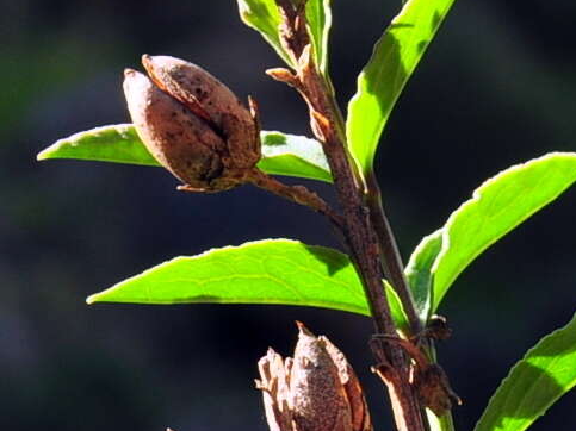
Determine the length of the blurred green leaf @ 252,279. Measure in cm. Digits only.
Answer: 2.9
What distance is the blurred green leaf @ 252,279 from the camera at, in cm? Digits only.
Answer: 19.2
